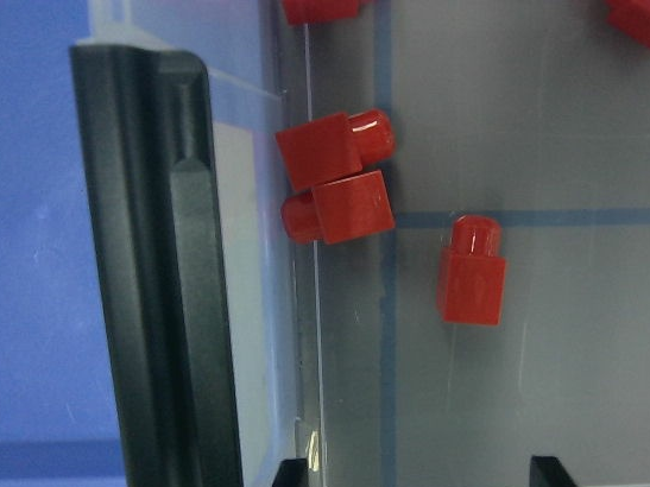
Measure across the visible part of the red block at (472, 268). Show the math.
Actual span ≈ 5.9 cm
Edges: (466, 324), (478, 216)
Apparent span = √((478 - 466)² + (324 - 216)²) = 109 px
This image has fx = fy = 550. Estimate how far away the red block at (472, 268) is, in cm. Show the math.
Distance = focal length × actual span / apparent span = 550 × 5.9 / 109 = 29.8 cm
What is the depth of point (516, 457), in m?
0.359
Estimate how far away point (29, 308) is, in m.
0.328
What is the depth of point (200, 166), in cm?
15.1
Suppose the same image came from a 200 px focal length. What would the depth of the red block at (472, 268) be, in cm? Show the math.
Distance = focal length × actual span / apparent span = 200 × 5.9 / 109 = 10.8 cm
